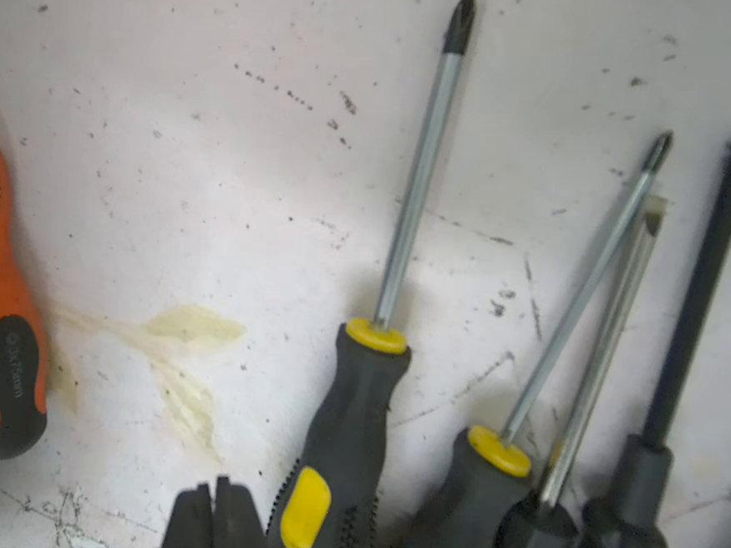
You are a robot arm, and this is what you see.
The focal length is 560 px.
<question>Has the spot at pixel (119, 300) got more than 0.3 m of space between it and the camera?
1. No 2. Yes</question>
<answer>1. No</answer>
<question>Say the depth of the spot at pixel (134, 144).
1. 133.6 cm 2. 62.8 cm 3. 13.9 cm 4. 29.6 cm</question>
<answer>3. 13.9 cm</answer>
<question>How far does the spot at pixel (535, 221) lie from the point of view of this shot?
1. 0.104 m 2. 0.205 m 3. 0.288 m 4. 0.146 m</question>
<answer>4. 0.146 m</answer>
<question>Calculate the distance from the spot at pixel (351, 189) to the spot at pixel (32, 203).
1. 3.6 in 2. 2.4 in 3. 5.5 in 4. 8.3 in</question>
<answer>1. 3.6 in</answer>
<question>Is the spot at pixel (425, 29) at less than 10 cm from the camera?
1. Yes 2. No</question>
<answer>2. No</answer>
